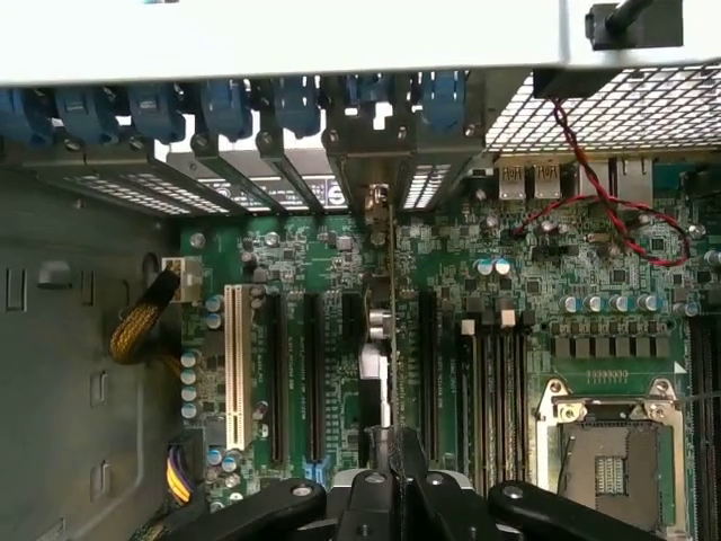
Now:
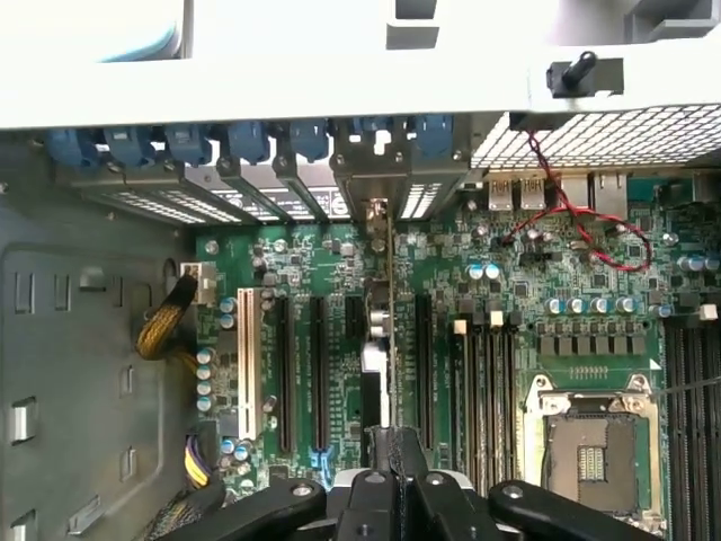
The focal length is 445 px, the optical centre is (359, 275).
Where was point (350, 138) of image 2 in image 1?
[346, 111]
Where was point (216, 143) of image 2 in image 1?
[191, 118]
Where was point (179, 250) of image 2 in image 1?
[161, 244]
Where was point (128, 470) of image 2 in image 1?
[101, 487]
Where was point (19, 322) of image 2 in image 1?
out of view
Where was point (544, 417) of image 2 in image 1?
[559, 425]
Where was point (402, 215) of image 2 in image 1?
[405, 205]
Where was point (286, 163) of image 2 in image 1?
[271, 140]
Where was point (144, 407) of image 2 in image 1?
[120, 415]
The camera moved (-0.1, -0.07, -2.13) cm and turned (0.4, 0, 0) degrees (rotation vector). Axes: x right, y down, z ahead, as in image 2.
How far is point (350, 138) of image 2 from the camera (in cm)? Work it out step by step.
Match in image 1: (346, 111)
Lens distortion: small
Without the rotation = (346, 111) rotated by (-0.4, 0, 0) degrees = (346, 115)
Disparity in y = 115 - 138 = -23 px
Pixels from centre = 115 - 275 = -160 px
Depth = (focal length * move down - pixels from centre * move ahead) / disparity = (445 * (-0.07) - (-160) * (-2.13)) / (-23) = (-31.15 - 340.8) / (-23) = -371.95 / (-23) = 16.2 cm
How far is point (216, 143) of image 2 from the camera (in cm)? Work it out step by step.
Match in image 1: (191, 118)
Lens distortion: small
Without the rotation = (191, 118) rotated by (-0.4, 0, 0) degrees = (191, 121)
Disparity in x = 191 - 216 = -25 px
Pixels from centre = 191 - 359 = -168 px
Depth = (focal length * move right - pixels from centre * move ahead) / disparity = (445 * (-0.1) - (-168) * (-2.13)) / (-25) = (-44.5 - 357.84) / (-25) = -402.34 / (-25) = 16.1 cm
